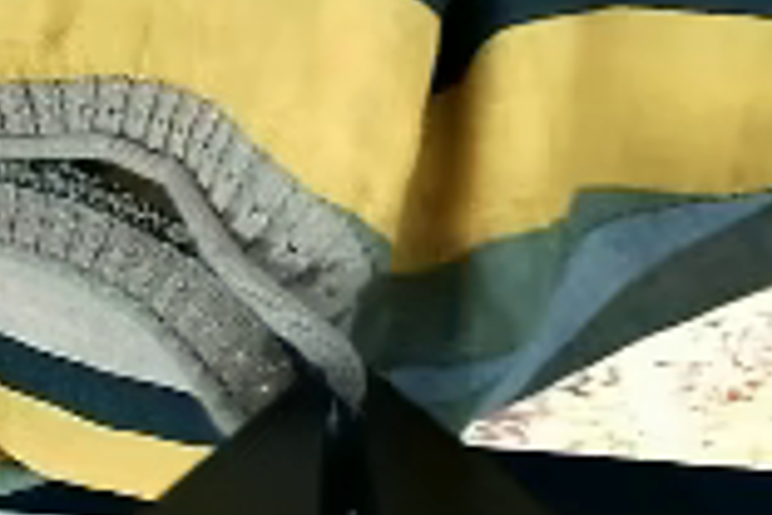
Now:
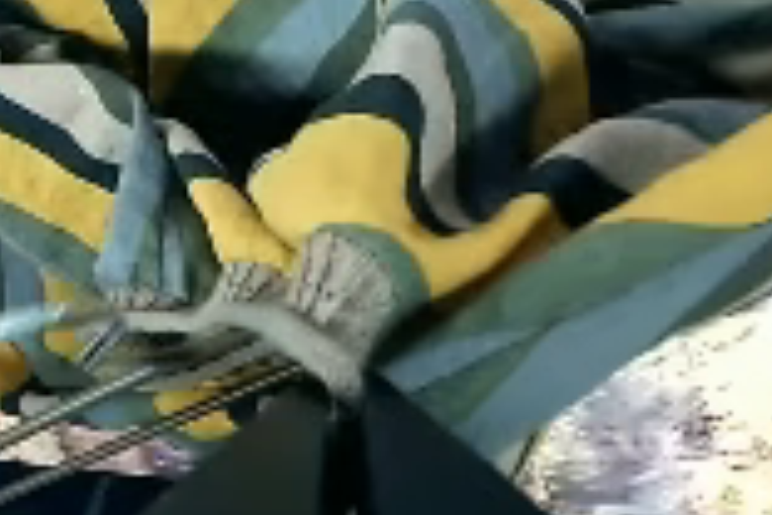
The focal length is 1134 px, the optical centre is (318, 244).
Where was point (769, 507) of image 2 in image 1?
out of view
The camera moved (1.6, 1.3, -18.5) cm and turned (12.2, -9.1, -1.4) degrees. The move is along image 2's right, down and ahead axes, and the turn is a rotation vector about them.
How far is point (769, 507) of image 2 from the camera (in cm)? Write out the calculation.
In image 1: out of view, so can't triangulate
Depth by eye ≈ 44.7 cm
